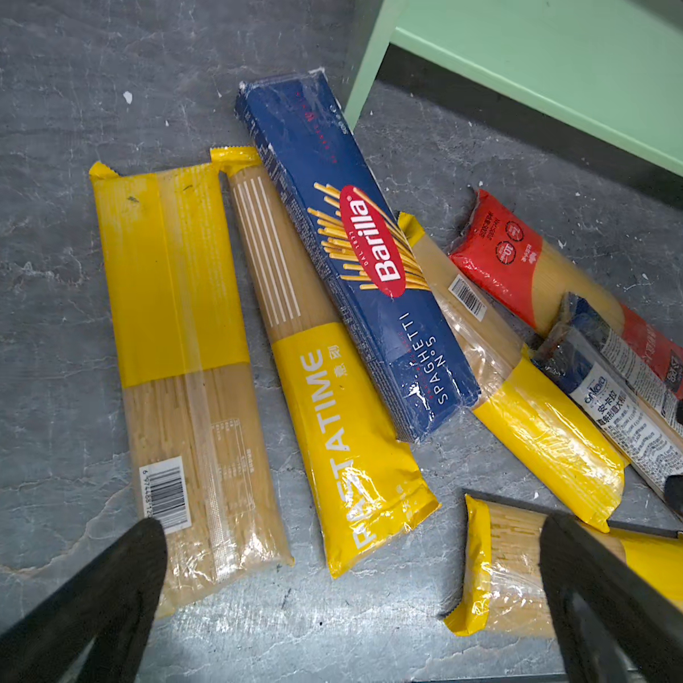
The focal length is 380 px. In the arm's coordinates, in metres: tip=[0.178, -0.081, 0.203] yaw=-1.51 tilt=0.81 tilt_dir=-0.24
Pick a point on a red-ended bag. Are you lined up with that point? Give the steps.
Red-ended bag: pixel (513, 260)
Spot straight below the gripper: (272, 484)
Gap right in the image ≈ 0.211 m
Gap up in the image ≈ 0.177 m
Image right, in the arm's axes = (cos(yaw), sin(yaw)) = (cos(-1.51), sin(-1.51)) = (0.061, -0.998)
Image up, in the arm's axes = (-sin(yaw), cos(yaw)) = (0.998, 0.061)
Move = gap right × image right + gap up × image up = 0.211 × (0.061, -0.998) + 0.177 × (0.998, 0.061) = (0.190, -0.200) m
Goal = tip + move = (0.178, -0.081) + (0.190, -0.200) = (0.368, -0.281) m
Length of the move = √(0.190² + (-0.200)²) = 0.276 m
Lined up (within 0.02 m)? 0.276 ≥ 0.02, so no
